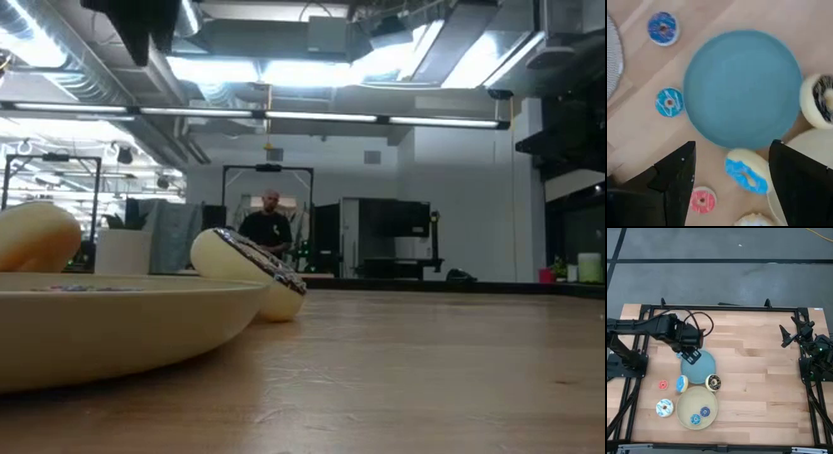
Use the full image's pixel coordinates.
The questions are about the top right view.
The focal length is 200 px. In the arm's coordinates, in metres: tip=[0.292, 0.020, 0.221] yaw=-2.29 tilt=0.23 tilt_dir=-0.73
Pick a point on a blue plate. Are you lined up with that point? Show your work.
Blue plate: at (743, 88)
Where the gripper would land: (713, 110)
Error right in the picture ≈ 0.048 m
Error up in the picture ≈ 0.038 m
Picture right, in the arm's axes = (cos(yaw), sin(yaw)) = (cos(-2.29), sin(-2.29)) = (-0.659, -0.752)
Picture up, in the arm's axes = (-sin(yaw), cos(yaw)) = (0.752, -0.659)
Move = error right × picture right + error up × picture up = 0.048 × (-0.659, -0.752) + 0.038 × (0.752, -0.659) = (-0.003, -0.061) m
Target = tip + move = (0.292, 0.020) + (-0.003, -0.061) = (0.289, -0.041) m
Distance to move = √((-0.003)² + (-0.061)²) = 0.061 m
Lined up (within 0.02 m)? 0.061 ≥ 0.02, so no
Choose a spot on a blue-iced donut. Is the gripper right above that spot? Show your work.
Blue-iced donut: at (747, 174)
Where the gripper would land: (713, 110)
Error right in the picture ≈ 0.049 m
Error up in the picture ≈ -0.090 m
Picture right, in the arm's axes = (cos(yaw), sin(yaw)) = (cos(-2.29), sin(-2.29)) = (-0.659, -0.752)
Picture up, in the arm's axes = (-sin(yaw), cos(yaw)) = (0.752, -0.659)
Move = error right × picture right + error up × picture up = 0.049 × (-0.659, -0.752) + (-0.090) × (0.752, -0.659) = (-0.100, 0.022) m
Target = tip + move = (0.292, 0.020) + (-0.100, 0.022) = (0.192, 0.042) m
Distance to move = √((-0.100)² + 0.022²) = 0.102 m
Lined up (within 0.02 m)? 0.102 ≥ 0.02, so no
